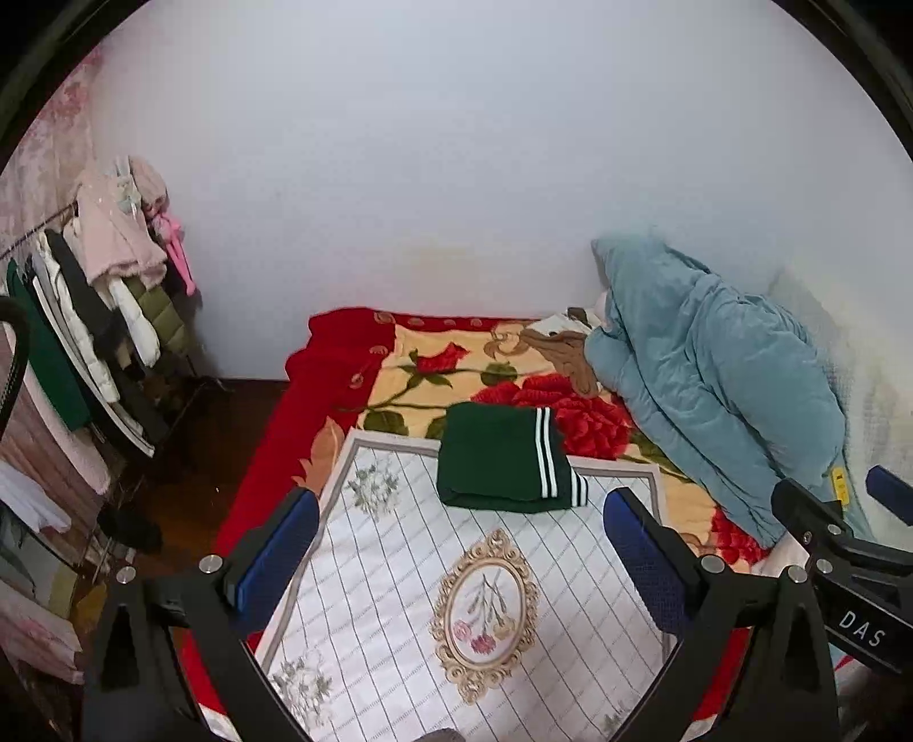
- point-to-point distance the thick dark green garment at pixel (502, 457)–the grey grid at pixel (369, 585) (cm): 39.8
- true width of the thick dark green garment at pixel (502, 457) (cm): 29.8
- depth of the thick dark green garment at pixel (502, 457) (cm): 76.0
